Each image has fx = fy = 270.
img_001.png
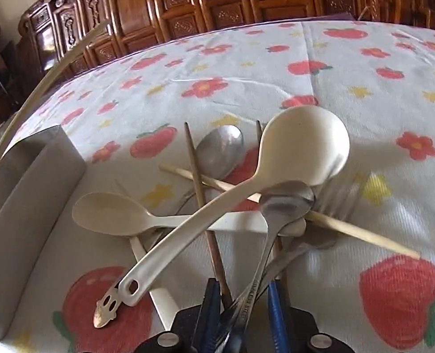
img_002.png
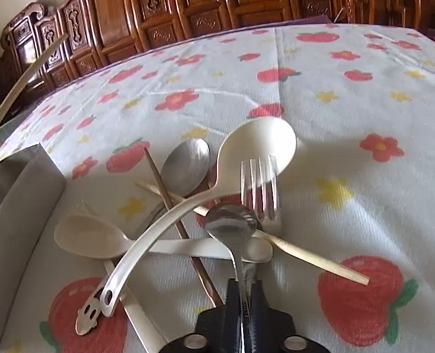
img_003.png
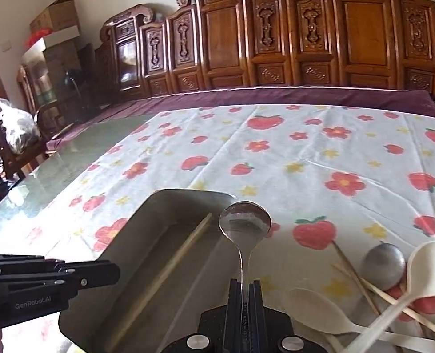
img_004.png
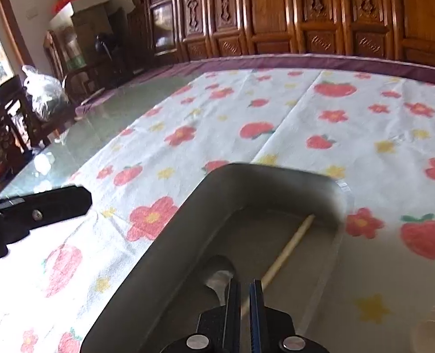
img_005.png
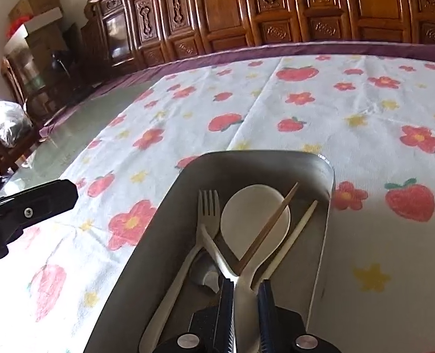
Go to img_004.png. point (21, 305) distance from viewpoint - 25.0 cm.
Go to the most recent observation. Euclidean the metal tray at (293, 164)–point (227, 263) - 9.1 cm.
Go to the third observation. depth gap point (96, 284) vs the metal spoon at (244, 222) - 4.7 cm.
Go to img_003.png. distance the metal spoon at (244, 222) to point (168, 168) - 37.2 cm.
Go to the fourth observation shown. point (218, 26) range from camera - 133.0 cm.
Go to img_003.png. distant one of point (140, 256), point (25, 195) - Point (25, 195).
